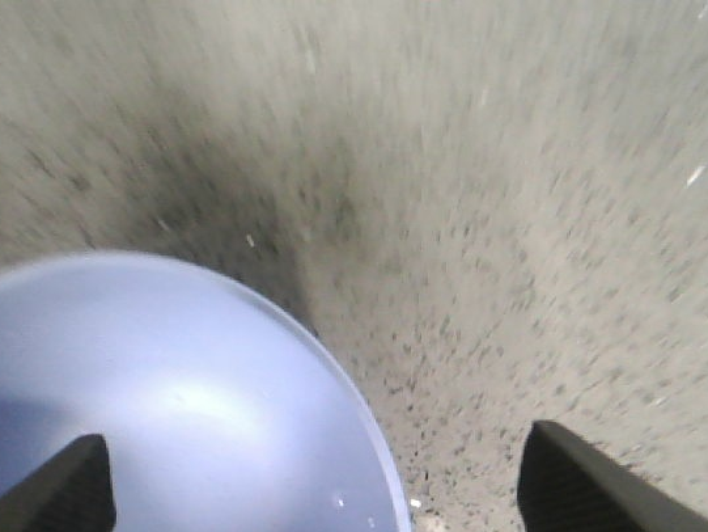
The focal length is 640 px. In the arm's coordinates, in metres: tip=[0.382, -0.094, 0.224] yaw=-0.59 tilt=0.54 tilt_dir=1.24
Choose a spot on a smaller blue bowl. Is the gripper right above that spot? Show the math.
Smaller blue bowl: pixel (131, 433)
Spot straight below the gripper: (353, 452)
Gap right in the image: about -0.080 m
Gap up in the image: about 0.005 m
Image right, in the arm's axes = (cos(yaw), sin(yaw)) = (cos(-0.59), sin(-0.59)) = (0.831, -0.556)
Image up, in the arm's axes = (-sin(yaw), cos(yaw)) = (0.556, 0.831)
Move = gap right * image right + gap up * image up = -0.080 * (0.831, -0.556) + 0.005 * (0.556, 0.831) = (-0.064, 0.049) m
Goal = tip + move = (0.382, -0.094) + (-0.064, 0.049) = (0.318, -0.045) m
Length of the move = sqrt((-0.064)^2 + 0.049^2) = 0.081 m
Lined up (within 0.02 m)? 0.081 >= 0.02, so no
